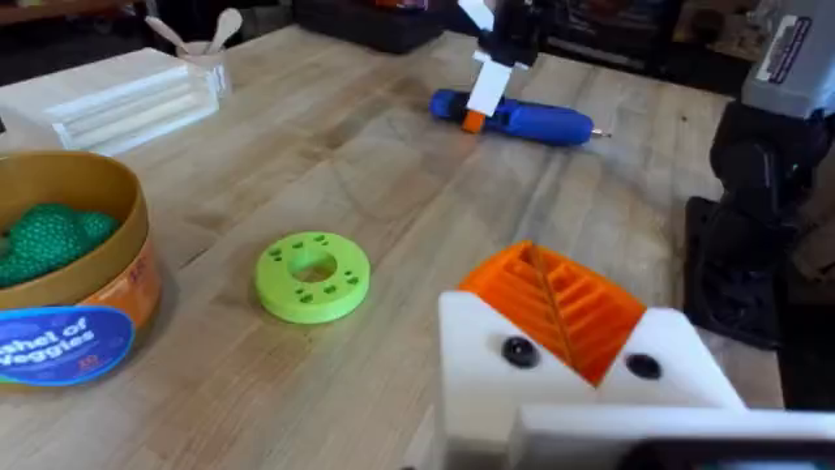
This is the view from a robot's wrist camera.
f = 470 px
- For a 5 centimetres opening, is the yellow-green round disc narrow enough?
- No
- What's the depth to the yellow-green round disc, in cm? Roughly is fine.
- 39 centimetres
